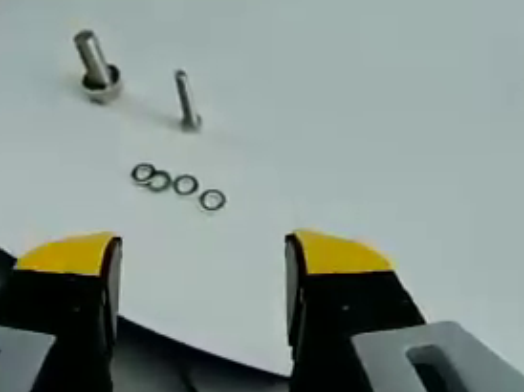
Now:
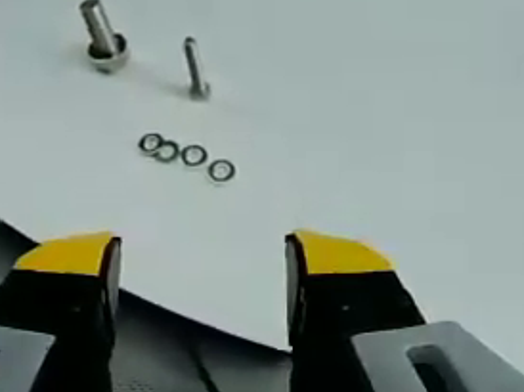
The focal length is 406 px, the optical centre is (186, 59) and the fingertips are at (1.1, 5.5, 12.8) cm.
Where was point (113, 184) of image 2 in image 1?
[106, 212]
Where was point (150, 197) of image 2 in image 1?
[142, 225]
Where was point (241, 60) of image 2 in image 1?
[233, 89]
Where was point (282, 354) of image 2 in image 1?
[273, 378]
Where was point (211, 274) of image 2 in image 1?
[203, 299]
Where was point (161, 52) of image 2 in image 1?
[154, 84]
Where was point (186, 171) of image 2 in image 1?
[178, 200]
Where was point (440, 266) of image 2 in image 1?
[438, 285]
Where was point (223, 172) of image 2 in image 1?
[214, 201]
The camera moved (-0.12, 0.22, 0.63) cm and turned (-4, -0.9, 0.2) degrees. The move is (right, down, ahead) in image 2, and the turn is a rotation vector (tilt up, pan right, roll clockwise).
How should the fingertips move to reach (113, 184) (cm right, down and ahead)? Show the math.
In image 1: (106, 212)
Lens distortion: too large to triangulate
Depth by eye ≈ 28.0 cm
Right of the camera ≈ -5.3 cm
Down from the camera ≈ 9.1 cm
Offset = (right, down, depth) - fingertips = (-5.3, 9.1, 28.0) - (1.1, 5.5, 12.8) = (-6.4, 3.6, 15.2) cm
Would closing now pinch that exact spot? no
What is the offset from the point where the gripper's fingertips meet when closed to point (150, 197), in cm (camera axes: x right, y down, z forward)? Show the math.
In image 1: (142, 225)
Lens distortion: too large to triangulate
Depth by eye ≈ 26.9 cm
Right of the camera ≈ -2.5 cm
Down from the camera ≈ 9.6 cm
Offset = (right, down, depth) - fingertips = (-2.5, 9.6, 26.9) - (1.1, 5.5, 12.8) = (-3.6, 4.1, 14.1) cm
Would closing now pinch that exact spot? no
